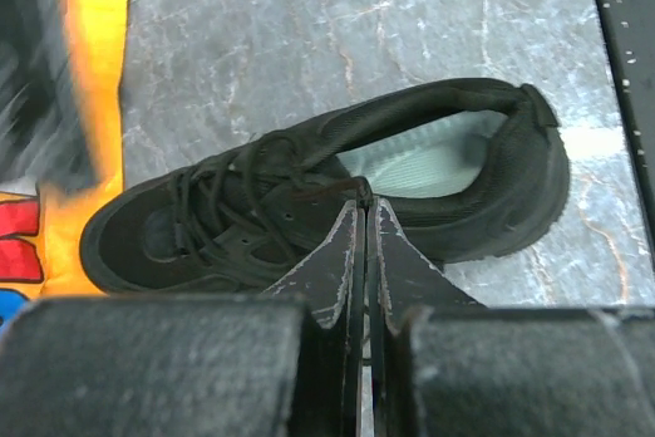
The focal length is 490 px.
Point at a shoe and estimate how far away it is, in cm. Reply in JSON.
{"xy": [464, 155], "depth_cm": 25.7}
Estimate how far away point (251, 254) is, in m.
0.237
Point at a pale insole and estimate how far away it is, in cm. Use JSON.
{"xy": [434, 160], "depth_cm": 26.1}
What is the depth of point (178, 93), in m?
0.359
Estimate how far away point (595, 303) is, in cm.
27.7
